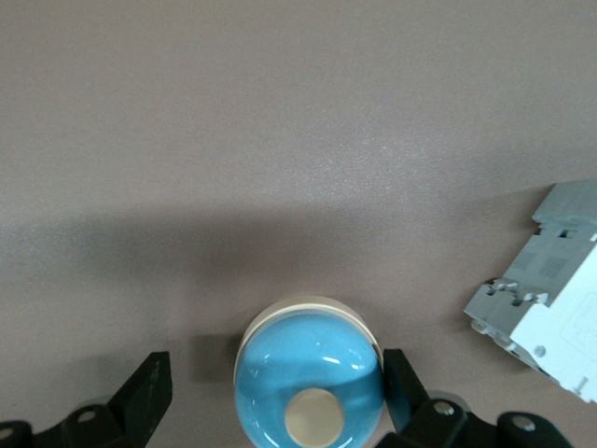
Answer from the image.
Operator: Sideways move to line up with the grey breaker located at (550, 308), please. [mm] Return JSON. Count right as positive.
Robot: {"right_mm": 99}
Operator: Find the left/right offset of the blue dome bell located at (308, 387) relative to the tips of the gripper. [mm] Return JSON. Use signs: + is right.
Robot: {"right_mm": 13}
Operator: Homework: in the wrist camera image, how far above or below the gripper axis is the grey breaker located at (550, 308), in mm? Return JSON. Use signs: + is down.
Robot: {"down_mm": -34}
